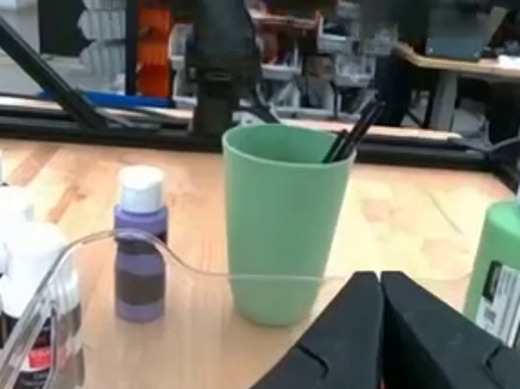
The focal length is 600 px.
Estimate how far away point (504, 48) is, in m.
2.59
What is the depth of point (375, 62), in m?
2.25
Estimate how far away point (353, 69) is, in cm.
224.0
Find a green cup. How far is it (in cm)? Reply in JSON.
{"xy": [282, 188], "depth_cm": 34.0}
